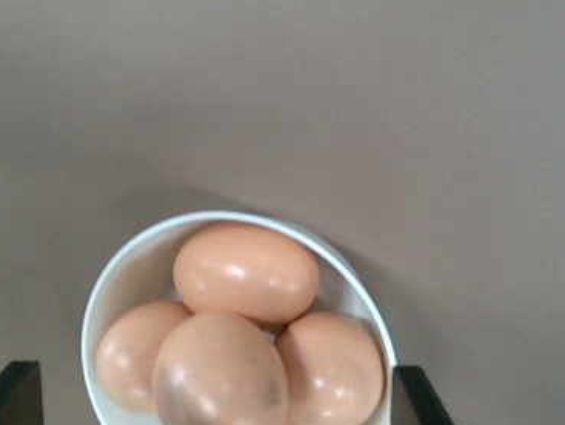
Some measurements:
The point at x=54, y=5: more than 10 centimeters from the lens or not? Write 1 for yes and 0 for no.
1
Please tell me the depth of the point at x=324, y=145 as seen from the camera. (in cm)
around 24.0 centimeters
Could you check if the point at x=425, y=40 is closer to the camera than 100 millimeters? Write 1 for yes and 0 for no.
0
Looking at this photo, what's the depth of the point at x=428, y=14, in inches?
around 8.7 inches
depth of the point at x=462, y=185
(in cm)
around 23.2 centimeters
